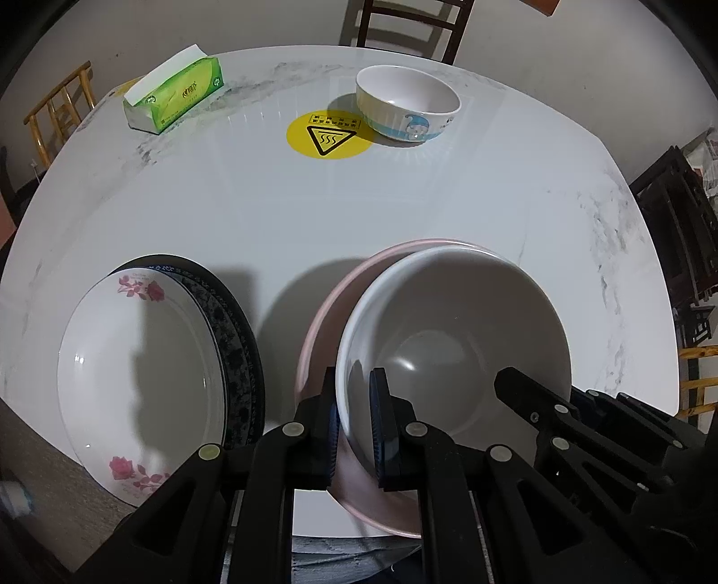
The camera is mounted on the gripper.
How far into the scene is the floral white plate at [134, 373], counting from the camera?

Depth: 15.7 cm.

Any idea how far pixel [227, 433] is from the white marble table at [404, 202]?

Looks like 23.1 cm.

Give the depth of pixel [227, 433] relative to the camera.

Approximately 13.6 cm.

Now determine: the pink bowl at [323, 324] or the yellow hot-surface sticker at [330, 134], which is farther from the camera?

My answer is the yellow hot-surface sticker.

